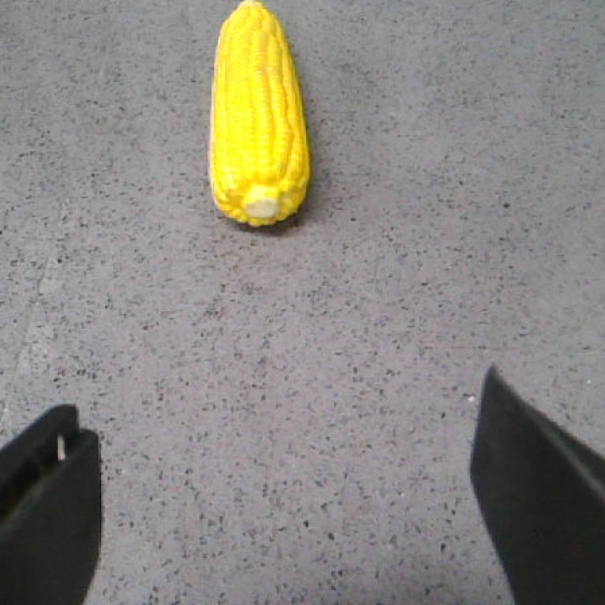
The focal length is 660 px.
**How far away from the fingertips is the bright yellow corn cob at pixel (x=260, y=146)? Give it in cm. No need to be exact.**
About 23 cm.

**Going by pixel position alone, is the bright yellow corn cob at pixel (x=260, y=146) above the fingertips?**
Yes.

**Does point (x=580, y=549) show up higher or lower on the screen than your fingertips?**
Lower.

